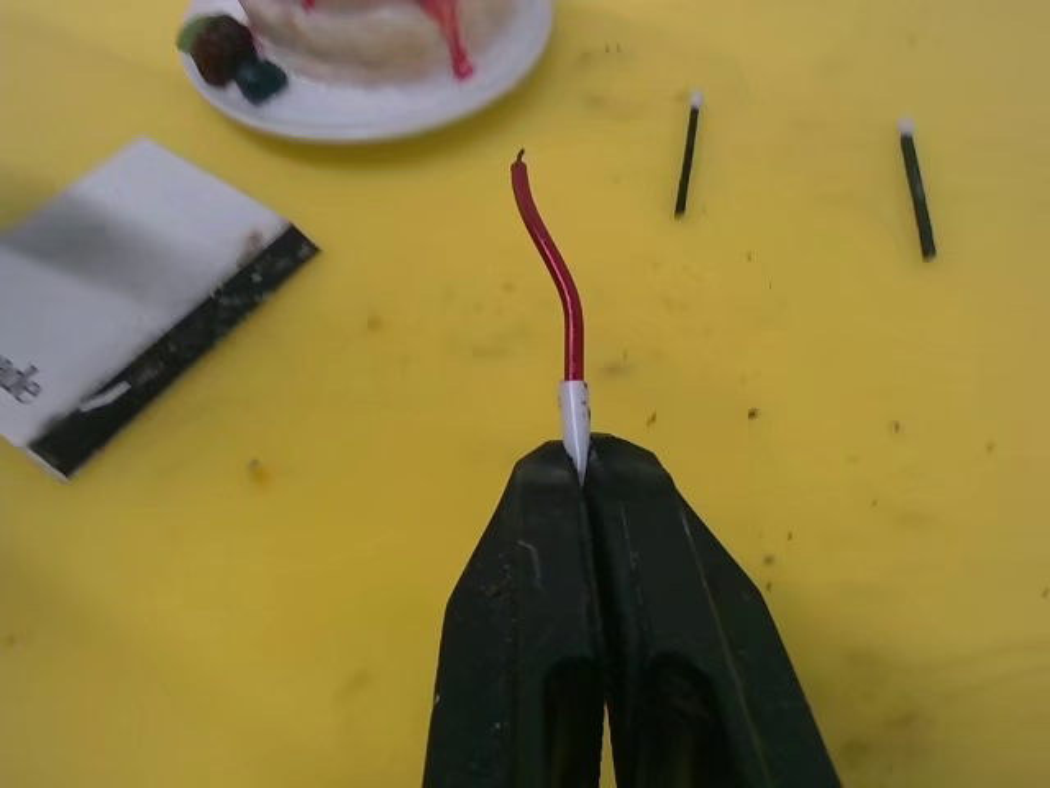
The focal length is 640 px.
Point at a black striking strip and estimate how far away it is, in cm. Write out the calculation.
Location: (89, 427)
Opposite edges: (46, 463), (303, 233)
Size in the image = sqrt((303 - 46)^2 + (463 - 233)^2) = 345 px
True size: about 8.3 cm
Distance = focal length * true size / size in the image = 640 * 8.3 / 345 = 15.4 cm
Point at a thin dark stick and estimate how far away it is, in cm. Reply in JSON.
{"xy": [913, 171], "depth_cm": 18.4}
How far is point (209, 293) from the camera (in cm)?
16.6
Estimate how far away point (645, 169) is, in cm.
19.0
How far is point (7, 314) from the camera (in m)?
0.16
